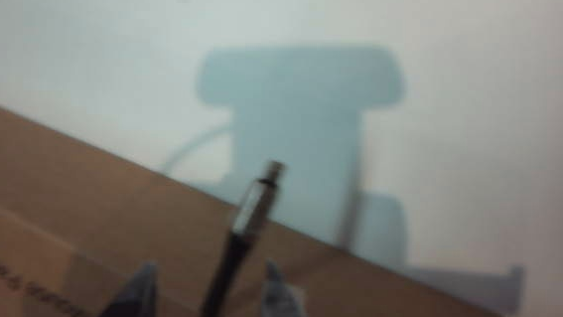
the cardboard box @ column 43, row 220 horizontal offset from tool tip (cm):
left: 7
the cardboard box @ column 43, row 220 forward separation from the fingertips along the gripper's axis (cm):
6
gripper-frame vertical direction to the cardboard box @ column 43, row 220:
down
